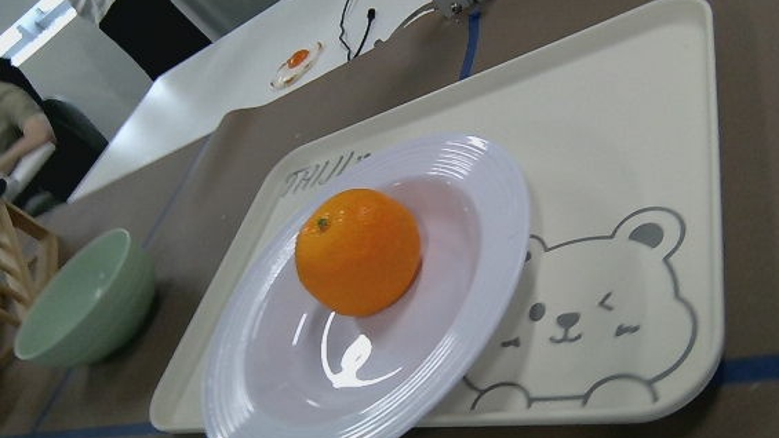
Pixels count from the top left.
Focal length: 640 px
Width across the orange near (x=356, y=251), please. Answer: 74 mm
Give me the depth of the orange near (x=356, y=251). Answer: 354 mm
